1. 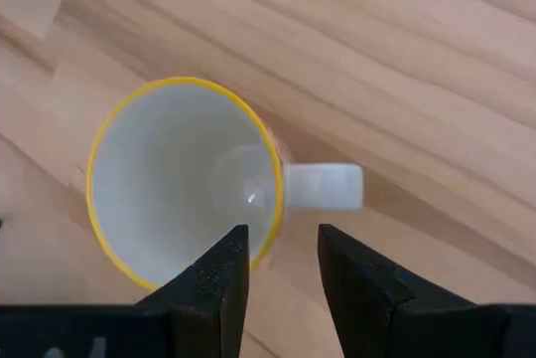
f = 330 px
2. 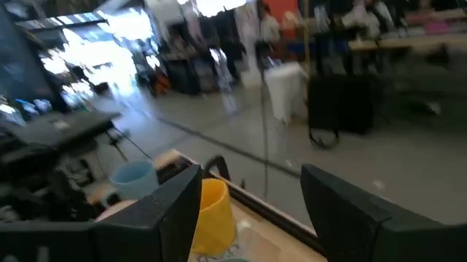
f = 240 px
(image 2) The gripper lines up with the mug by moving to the left.
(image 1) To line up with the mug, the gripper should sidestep left.
